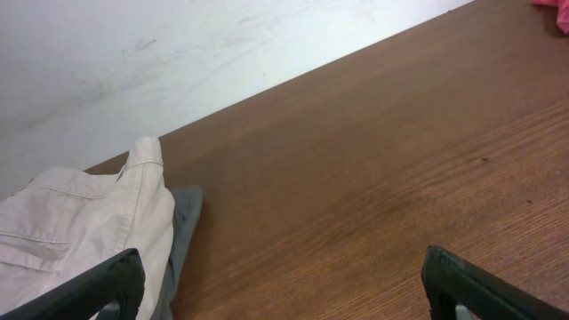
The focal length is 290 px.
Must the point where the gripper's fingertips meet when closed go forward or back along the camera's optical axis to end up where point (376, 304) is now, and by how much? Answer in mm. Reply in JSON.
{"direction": "forward", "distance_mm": 134}

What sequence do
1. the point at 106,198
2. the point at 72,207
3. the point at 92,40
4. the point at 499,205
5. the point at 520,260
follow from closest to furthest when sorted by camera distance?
the point at 520,260 → the point at 499,205 → the point at 106,198 → the point at 72,207 → the point at 92,40

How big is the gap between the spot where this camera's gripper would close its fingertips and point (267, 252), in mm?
215

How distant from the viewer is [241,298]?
0.881 feet

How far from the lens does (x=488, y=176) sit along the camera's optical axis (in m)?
0.289

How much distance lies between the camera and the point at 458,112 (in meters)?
0.380

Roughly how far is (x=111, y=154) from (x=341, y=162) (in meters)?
0.487

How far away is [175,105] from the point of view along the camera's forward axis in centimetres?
58.6

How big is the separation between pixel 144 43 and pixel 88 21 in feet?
0.284

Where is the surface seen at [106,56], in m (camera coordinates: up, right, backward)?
(0.184, -0.317, -0.506)

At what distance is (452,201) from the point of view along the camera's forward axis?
0.920 feet

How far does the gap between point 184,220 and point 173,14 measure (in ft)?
1.236

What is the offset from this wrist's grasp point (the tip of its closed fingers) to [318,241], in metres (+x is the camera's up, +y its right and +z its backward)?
(-0.048, 0.035, -0.196)

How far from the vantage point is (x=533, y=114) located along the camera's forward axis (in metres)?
0.336

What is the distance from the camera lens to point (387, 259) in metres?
0.255

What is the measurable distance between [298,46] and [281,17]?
0.068m

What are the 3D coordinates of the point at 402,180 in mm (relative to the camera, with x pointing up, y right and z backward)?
(-23, 130, -320)

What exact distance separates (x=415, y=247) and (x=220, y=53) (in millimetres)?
485

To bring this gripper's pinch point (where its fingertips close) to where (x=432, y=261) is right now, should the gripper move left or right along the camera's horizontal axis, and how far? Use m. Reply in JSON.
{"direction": "right", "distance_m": 0.047}

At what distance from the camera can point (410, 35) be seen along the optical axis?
0.626 m

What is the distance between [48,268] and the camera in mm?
294

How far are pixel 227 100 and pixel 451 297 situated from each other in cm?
58.5

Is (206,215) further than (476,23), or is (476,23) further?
(476,23)

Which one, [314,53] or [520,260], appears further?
[314,53]

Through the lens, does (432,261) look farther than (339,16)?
No

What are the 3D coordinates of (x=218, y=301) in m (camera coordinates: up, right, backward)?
(-0.134, -0.064, -0.273)

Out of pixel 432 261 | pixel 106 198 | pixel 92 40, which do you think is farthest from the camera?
pixel 92 40
